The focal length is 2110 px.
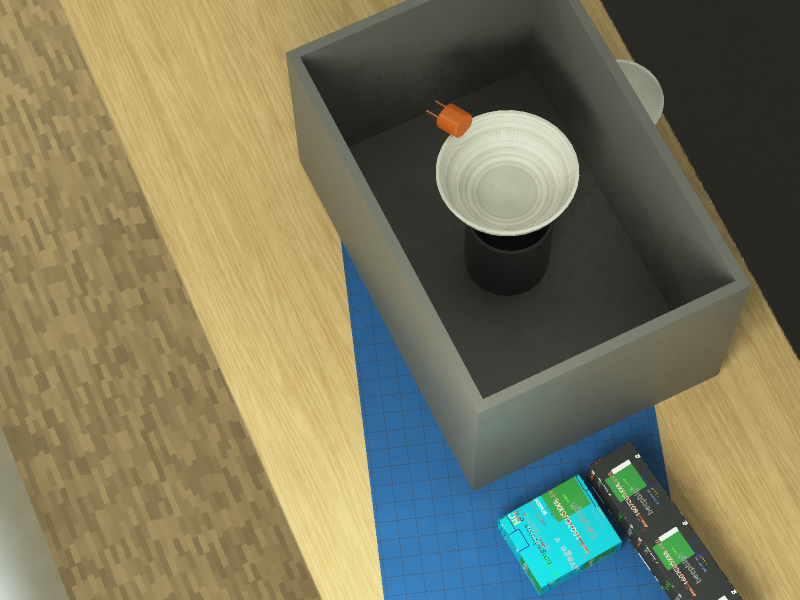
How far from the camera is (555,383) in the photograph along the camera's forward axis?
178.0cm

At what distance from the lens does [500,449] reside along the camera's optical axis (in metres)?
1.877

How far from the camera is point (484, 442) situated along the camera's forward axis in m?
1.835

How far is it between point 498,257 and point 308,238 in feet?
0.698

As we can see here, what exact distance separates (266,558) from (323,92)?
1.042 m

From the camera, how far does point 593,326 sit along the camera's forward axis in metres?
2.014

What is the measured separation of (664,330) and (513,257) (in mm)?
203

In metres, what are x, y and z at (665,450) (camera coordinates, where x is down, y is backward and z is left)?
(0.140, -1.970, -0.248)

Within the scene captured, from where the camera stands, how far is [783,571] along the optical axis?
1.925 metres

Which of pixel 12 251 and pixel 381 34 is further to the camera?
pixel 12 251

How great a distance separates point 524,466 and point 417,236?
10.00 inches

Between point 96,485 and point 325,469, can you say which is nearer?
point 325,469

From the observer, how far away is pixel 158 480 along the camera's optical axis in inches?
113.76

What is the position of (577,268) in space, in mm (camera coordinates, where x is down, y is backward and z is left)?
(-30, -2037, -171)

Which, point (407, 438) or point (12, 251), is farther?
point (12, 251)

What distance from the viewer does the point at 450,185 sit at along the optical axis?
1.936 meters

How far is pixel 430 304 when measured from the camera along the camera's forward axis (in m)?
1.791
